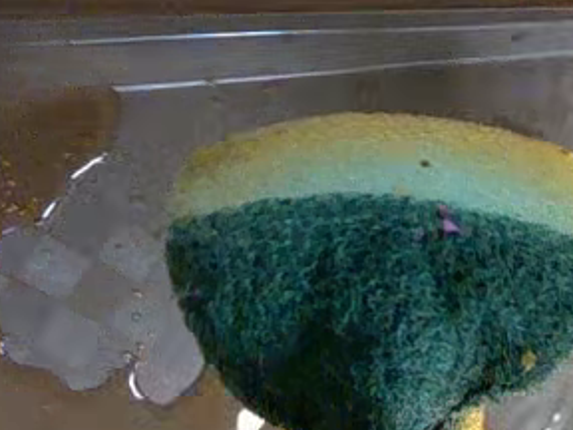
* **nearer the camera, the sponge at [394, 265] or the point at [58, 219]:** sponge at [394, 265]
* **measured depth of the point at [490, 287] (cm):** 7.6
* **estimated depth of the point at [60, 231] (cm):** 16.0
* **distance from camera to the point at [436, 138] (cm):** 8.7
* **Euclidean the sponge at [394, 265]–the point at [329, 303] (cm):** 0.9
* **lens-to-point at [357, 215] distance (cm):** 7.9
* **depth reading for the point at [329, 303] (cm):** 7.9
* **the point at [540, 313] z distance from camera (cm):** 7.7
